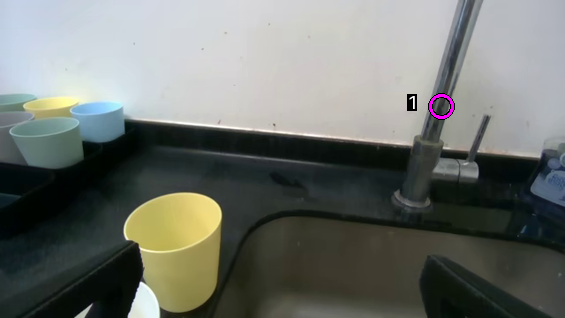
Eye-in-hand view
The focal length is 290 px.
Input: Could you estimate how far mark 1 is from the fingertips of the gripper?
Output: About 13.3 inches.
